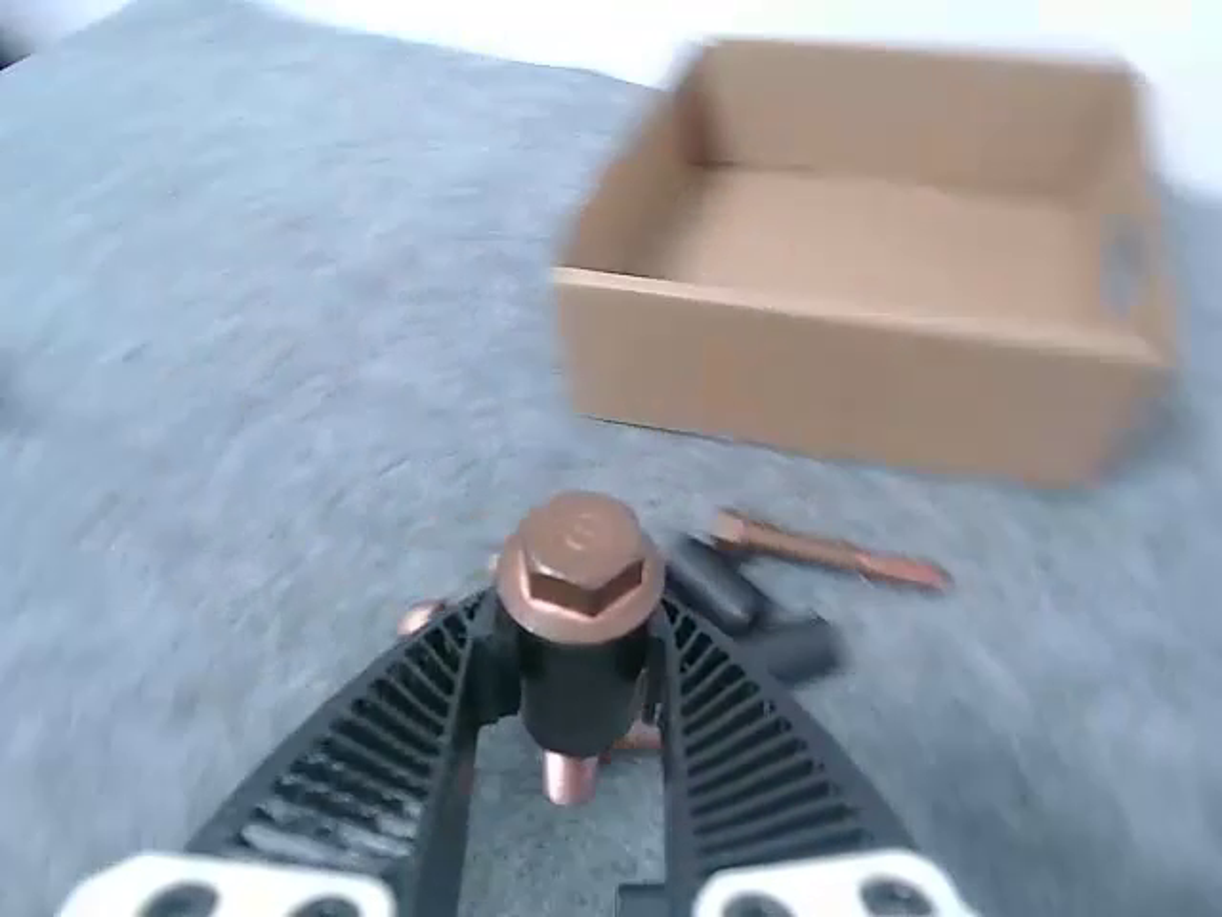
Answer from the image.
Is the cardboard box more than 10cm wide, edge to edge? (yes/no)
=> yes
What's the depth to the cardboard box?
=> approx. 38cm
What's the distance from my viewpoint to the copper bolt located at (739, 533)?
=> approx. 27cm
